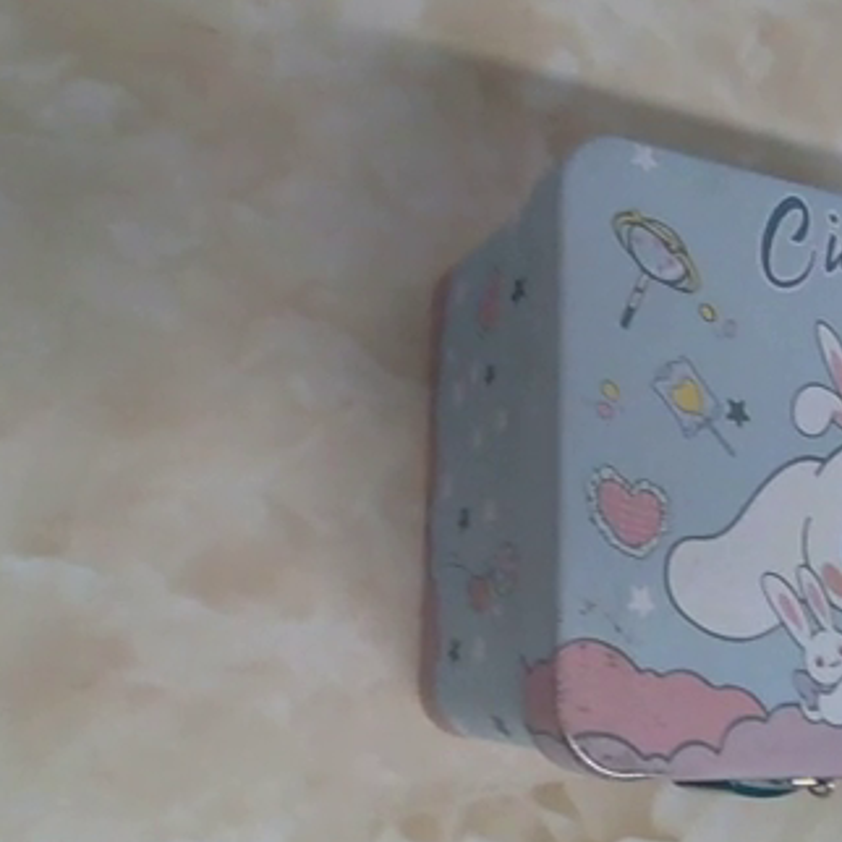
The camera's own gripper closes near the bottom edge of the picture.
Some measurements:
Operator: How far sideways must you move the gripper to be aligned with the tin box located at (814,490)? Give it in millimetres.
Robot: Looks like 74 mm right.
